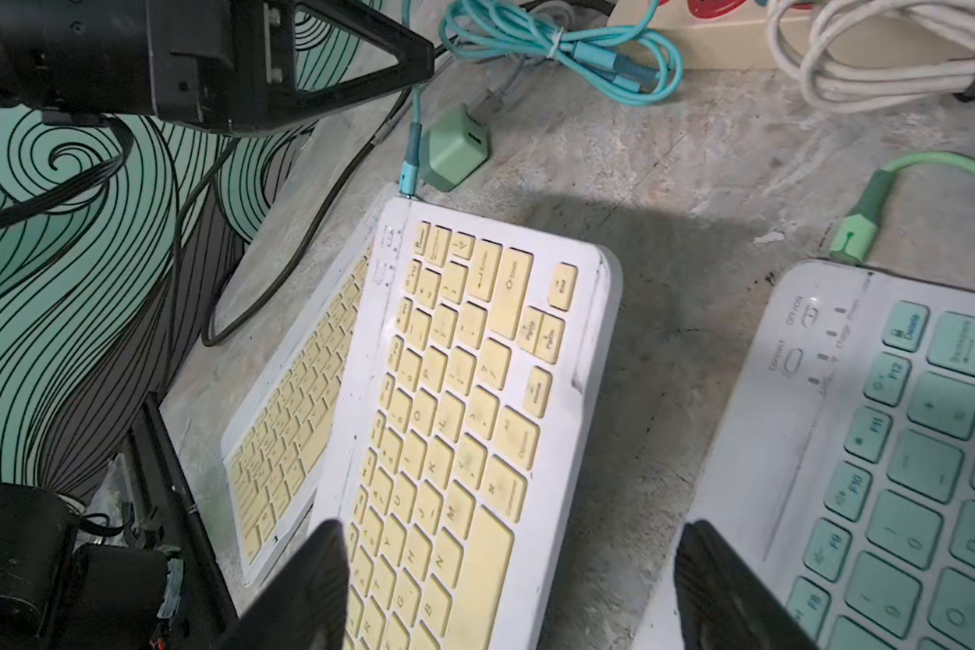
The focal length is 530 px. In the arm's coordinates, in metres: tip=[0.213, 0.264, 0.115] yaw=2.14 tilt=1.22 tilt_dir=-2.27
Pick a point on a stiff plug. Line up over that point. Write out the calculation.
Stiff plug: pixel (409, 170)
Spot straight below the gripper: (733, 605)
Offset right in the image ≈ -0.117 m
Offset up in the image ≈ 0.205 m
Image right, in the arm's axes = (cos(yaw), sin(yaw)) = (cos(2.14), sin(2.14)) = (-0.539, 0.842)
Image up, in the arm's axes = (-sin(yaw), cos(yaw)) = (-0.842, -0.539)
Move = offset right × image right + offset up × image up = -0.117 × (-0.539, 0.842) + 0.205 × (-0.842, -0.539) = (-0.110, -0.209) m
Target = tip + move = (0.213, 0.264) + (-0.110, -0.209) = (0.103, 0.055) m
Length of the move = √((-0.110)² + (-0.209)²) = 0.236 m
Lined up to begin with (within 0.02 m)? 0.236 ≥ 0.02, so no
